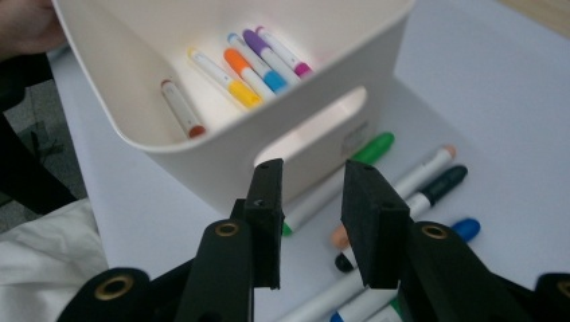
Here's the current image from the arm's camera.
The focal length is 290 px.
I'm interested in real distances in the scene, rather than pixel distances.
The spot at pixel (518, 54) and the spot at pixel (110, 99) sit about 14.9 inches from each other.
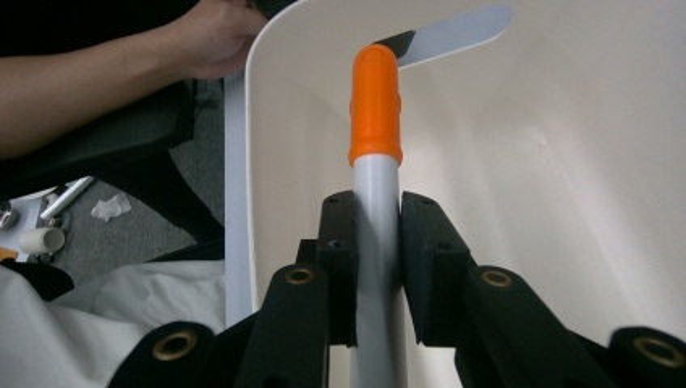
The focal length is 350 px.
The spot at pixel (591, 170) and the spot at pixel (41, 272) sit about 23.7 inches from each other.
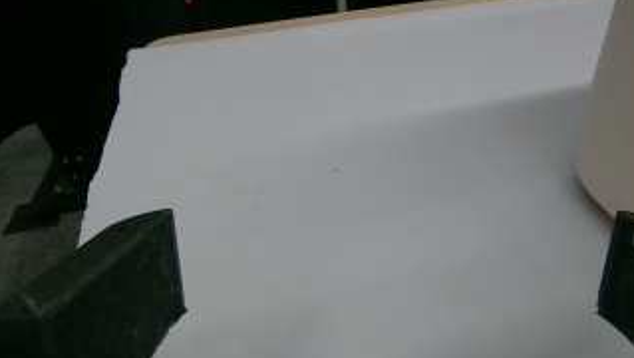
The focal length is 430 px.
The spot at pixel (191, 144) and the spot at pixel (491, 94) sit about 7.9 inches from each other.
